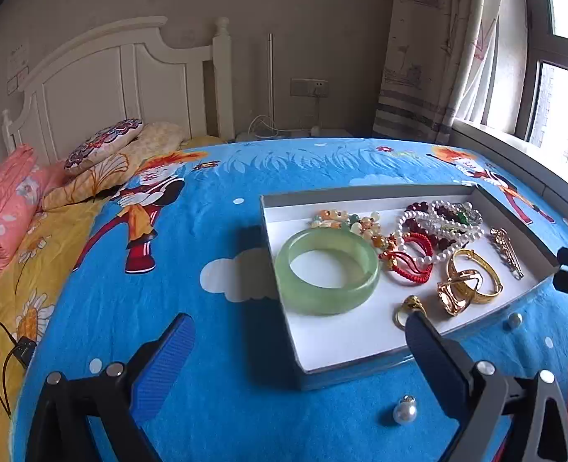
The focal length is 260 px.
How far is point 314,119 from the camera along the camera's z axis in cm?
111.3

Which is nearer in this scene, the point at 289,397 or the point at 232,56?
the point at 289,397

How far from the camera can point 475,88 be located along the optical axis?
56.0 cm

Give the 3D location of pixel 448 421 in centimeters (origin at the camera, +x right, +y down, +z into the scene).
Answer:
(9.5, 11.1, 9.5)

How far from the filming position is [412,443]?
9.0 cm

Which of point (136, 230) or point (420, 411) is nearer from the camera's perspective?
point (420, 411)

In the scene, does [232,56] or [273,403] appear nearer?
[273,403]

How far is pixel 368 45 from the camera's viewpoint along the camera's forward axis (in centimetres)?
90.8

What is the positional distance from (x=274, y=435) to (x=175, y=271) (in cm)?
15.2

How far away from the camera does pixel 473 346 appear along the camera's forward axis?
0.13 meters

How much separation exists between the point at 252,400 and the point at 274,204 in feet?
0.57

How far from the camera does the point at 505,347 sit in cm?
12.4

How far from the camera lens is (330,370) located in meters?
0.11

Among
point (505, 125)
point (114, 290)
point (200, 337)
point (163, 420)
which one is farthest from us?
point (505, 125)

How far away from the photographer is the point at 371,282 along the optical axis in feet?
0.54

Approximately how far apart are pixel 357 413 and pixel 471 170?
19.60 inches

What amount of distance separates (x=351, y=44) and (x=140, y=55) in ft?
3.09

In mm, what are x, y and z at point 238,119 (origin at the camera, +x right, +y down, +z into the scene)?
(-210, -504, 1070)

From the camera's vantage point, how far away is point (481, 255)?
0.20 m

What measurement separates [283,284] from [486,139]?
2.367ft

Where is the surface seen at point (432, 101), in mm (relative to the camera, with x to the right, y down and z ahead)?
(499, -457, 694)

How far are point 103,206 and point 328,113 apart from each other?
1.06 metres

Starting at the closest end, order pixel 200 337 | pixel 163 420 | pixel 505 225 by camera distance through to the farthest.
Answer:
pixel 163 420 < pixel 200 337 < pixel 505 225
